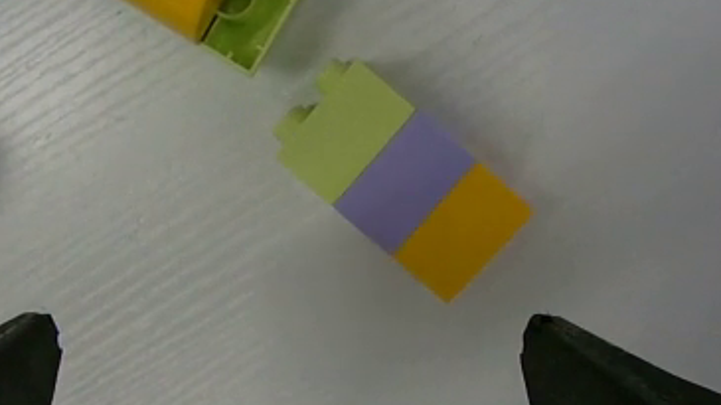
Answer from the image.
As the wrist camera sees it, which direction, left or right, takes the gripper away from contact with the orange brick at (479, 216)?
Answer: Left.
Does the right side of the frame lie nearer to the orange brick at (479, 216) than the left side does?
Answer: Yes.
